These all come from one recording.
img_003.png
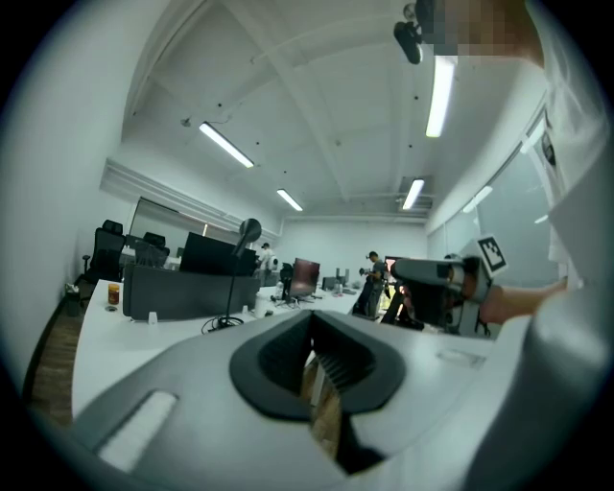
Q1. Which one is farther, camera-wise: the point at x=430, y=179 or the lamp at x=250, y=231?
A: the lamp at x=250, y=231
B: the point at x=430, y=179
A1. B

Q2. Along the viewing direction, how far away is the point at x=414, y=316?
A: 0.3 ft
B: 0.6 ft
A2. B

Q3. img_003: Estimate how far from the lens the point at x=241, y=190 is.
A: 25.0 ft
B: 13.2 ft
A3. B

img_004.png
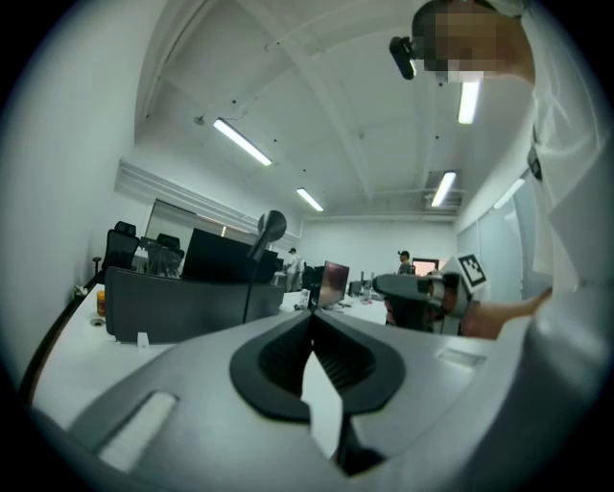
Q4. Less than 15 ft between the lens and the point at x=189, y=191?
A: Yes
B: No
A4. A

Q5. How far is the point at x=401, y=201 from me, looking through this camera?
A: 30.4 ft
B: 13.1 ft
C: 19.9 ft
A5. B

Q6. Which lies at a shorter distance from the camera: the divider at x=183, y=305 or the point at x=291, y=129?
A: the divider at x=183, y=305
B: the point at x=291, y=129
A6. A

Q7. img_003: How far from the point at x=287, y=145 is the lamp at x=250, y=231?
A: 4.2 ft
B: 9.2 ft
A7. B

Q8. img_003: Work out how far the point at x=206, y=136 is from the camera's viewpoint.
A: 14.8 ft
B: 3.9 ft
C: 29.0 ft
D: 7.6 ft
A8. D

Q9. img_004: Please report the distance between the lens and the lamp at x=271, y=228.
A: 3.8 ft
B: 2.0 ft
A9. B

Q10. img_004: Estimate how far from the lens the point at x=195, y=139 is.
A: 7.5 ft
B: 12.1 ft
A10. A

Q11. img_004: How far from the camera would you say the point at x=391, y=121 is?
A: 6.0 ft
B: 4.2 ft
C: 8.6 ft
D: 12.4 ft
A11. A

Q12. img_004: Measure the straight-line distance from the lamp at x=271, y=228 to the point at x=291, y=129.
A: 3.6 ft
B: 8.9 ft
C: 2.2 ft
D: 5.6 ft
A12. B

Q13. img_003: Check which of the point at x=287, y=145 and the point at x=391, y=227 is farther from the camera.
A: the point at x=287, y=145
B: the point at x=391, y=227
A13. B

